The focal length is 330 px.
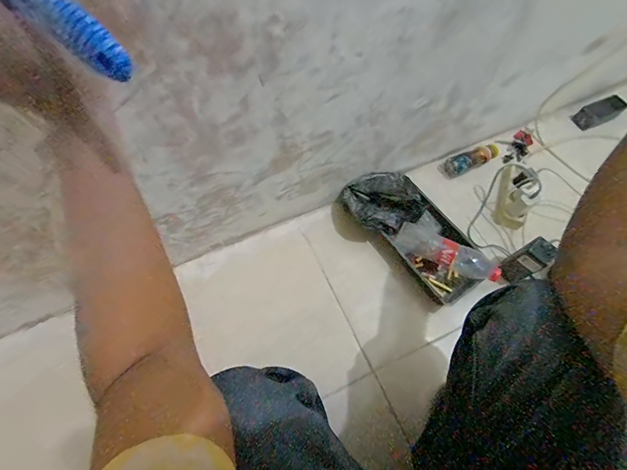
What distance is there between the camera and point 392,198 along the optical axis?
0.783 metres

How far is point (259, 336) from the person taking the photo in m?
0.834

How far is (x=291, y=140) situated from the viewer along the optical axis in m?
0.608

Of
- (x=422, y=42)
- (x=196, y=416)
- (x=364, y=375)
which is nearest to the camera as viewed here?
(x=196, y=416)

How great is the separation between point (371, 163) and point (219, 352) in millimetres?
578

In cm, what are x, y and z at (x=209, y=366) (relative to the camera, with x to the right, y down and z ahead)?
(-24.3, 30.9, 77.9)

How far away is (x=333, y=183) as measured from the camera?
791 millimetres

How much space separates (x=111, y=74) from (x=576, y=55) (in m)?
1.138

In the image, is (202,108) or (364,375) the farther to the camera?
(364,375)

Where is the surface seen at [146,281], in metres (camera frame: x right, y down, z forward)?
(-0.155, 0.044, 0.309)

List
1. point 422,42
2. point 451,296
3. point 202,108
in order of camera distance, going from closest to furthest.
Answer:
1. point 202,108
2. point 422,42
3. point 451,296

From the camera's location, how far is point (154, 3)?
0.333 metres

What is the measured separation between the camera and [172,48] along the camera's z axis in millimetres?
378

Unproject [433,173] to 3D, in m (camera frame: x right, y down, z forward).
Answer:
(0.327, -0.168, 0.909)

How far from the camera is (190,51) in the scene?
1.280 ft

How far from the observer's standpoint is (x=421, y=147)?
86.0 centimetres

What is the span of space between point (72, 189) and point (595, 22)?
43.24 inches

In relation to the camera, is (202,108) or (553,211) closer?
(202,108)

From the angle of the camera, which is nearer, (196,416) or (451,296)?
(196,416)

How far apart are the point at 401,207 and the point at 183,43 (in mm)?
558

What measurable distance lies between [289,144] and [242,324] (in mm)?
468

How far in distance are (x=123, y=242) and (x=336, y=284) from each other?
0.557 metres

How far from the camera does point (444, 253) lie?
0.739 m
